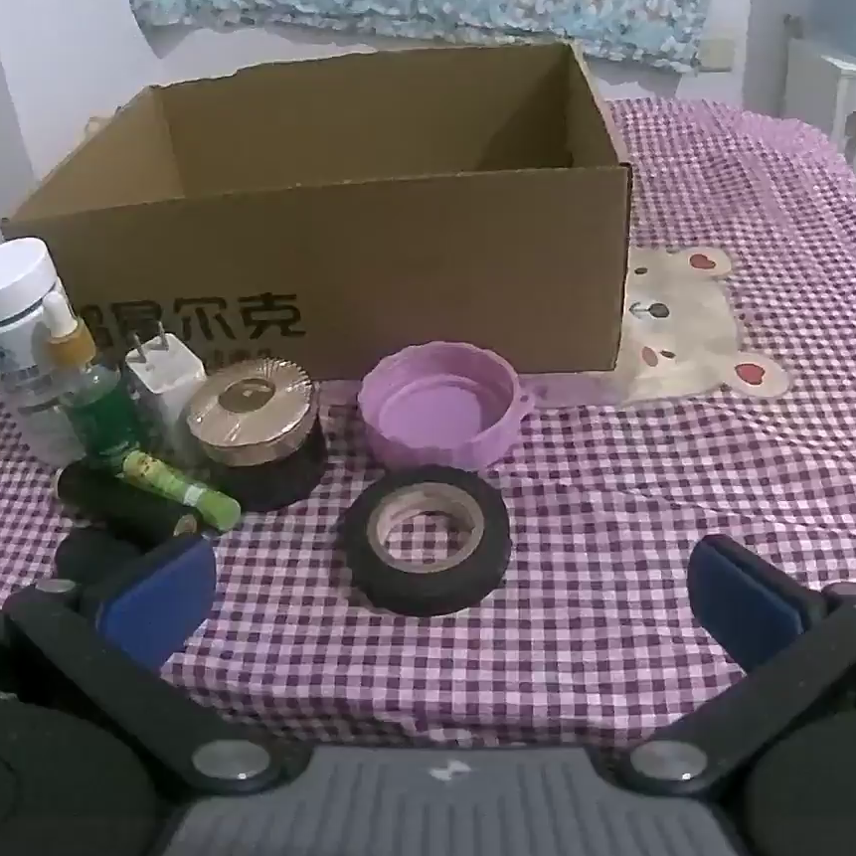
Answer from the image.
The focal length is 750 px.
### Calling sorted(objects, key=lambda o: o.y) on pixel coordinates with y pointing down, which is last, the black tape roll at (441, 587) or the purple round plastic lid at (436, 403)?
the black tape roll

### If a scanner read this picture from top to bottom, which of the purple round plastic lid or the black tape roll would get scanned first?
the purple round plastic lid

